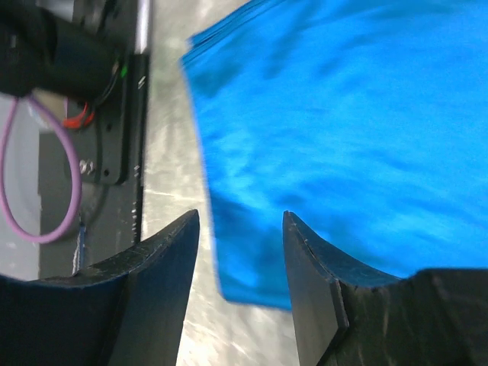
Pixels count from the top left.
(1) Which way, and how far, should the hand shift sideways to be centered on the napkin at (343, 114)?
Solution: Right: 0.066 m.
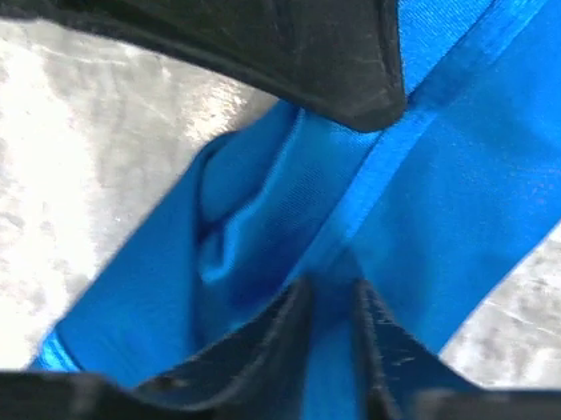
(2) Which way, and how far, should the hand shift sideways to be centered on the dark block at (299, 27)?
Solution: Left: 0.005 m.
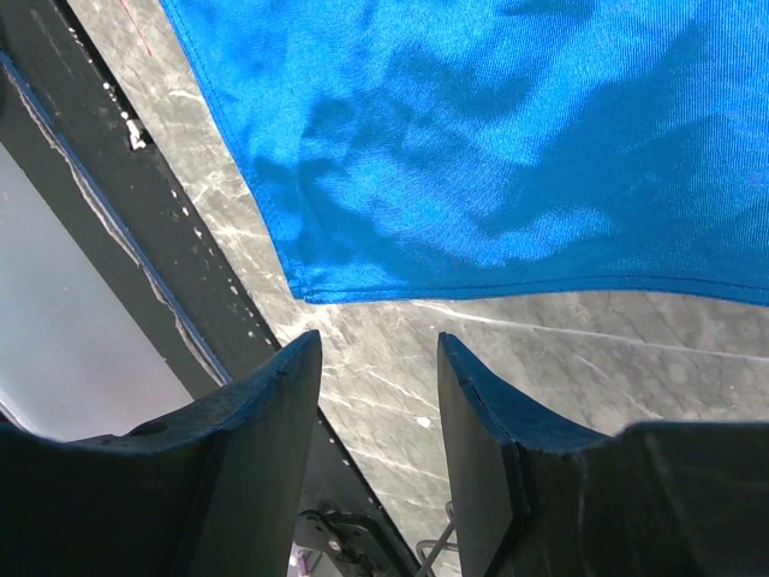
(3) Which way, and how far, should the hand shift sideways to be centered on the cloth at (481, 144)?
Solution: Right: 0.037 m.
